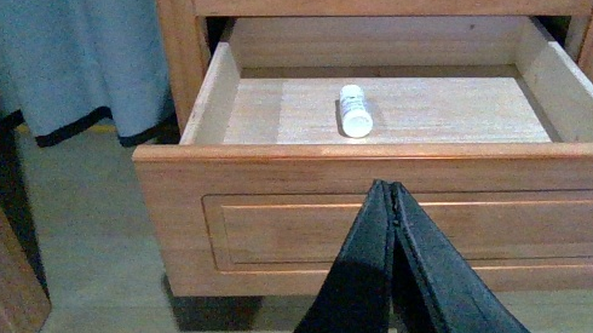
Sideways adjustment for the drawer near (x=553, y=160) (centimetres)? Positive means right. 12.2
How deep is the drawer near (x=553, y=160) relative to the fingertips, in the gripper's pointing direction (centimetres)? 15.7
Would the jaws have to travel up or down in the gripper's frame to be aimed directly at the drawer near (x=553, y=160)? down
